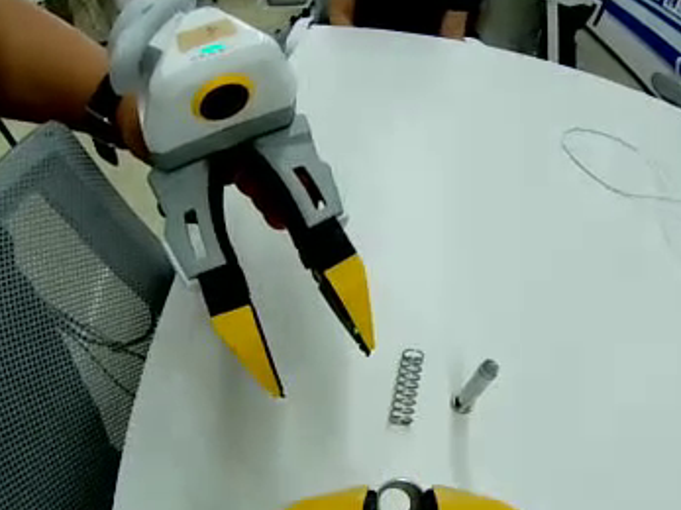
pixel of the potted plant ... Not visible
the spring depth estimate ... 26 cm
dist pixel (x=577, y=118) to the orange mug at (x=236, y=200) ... Not in frame
